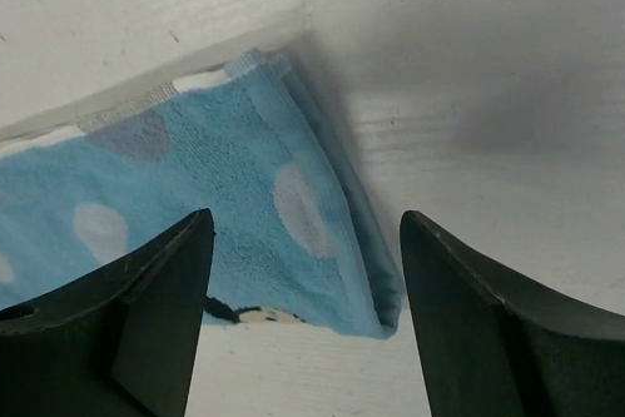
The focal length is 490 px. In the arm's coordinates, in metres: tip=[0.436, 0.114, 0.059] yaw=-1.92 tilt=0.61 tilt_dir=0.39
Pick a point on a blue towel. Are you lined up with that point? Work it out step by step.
Blue towel: pixel (4, 222)
Going straight down, the gripper lands at: (359, 160)
Gap right in the image: about -0.237 m
Gap up in the image: about -0.091 m
Image right, in the arm's axes = (cos(yaw), sin(yaw)) = (cos(-1.92), sin(-1.92)) = (-0.342, -0.940)
Image up, in the arm's axes = (-sin(yaw), cos(yaw)) = (0.940, -0.342)
Move = gap right * image right + gap up * image up = -0.237 * (-0.342, -0.940) + (-0.091) * (0.940, -0.342) = (-0.004, 0.254) m
Goal = tip + move = (0.436, 0.114) + (-0.004, 0.254) = (0.432, 0.368) m
Distance to move = sqrt((-0.004)^2 + 0.254^2) = 0.254 m
Lined up (within 0.02 m)? 0.254 >= 0.02, so no
